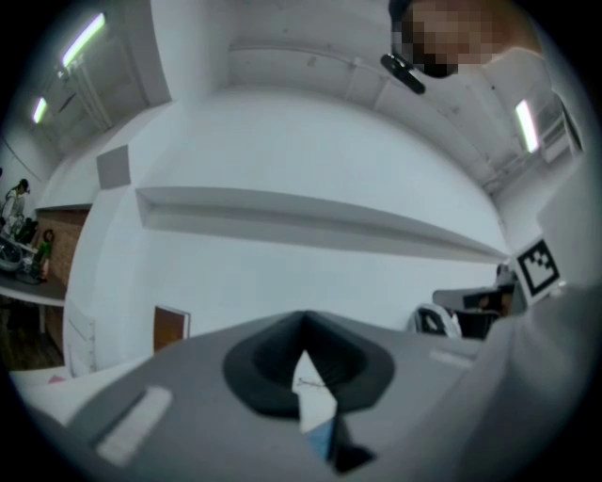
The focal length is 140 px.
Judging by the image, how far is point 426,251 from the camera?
74.6 cm

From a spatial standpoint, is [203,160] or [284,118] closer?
[203,160]

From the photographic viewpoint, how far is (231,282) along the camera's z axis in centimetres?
52.4

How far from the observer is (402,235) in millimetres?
747

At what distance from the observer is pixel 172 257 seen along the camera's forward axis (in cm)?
50.8

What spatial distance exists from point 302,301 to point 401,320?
51.9 centimetres

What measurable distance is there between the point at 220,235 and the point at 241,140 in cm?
49.8

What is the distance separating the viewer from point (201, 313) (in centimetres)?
45.9

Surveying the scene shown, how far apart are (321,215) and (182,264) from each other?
670 mm

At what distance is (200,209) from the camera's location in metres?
0.607

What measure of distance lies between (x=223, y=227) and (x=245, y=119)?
0.719 metres

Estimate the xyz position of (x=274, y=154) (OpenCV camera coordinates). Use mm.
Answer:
(-133, -400, 594)

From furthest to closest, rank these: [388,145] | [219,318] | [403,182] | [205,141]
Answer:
[388,145]
[403,182]
[205,141]
[219,318]

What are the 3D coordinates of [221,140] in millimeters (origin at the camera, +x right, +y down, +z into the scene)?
(-426, -524, 592)

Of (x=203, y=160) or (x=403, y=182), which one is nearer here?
(x=203, y=160)

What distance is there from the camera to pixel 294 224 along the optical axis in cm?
65.7

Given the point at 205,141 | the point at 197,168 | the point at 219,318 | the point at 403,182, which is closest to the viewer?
the point at 219,318

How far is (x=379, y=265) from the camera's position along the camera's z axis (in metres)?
0.654

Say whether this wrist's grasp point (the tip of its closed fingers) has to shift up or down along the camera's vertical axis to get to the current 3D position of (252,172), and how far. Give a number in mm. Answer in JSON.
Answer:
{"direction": "up", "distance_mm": 334}

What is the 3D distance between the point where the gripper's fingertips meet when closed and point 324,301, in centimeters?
49.4

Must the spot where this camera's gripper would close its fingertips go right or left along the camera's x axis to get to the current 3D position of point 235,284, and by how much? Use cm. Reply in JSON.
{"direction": "left", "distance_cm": 27.7}

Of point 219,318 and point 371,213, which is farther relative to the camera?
point 371,213

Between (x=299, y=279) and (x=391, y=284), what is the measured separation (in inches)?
18.46

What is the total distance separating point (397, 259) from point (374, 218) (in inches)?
10.47

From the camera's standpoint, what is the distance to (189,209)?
59.8cm

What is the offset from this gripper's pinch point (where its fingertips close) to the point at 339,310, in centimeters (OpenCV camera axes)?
(14.5, 24.0, 44.0)

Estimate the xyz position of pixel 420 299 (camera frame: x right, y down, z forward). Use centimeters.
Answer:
(66.5, 33.5, 62.5)
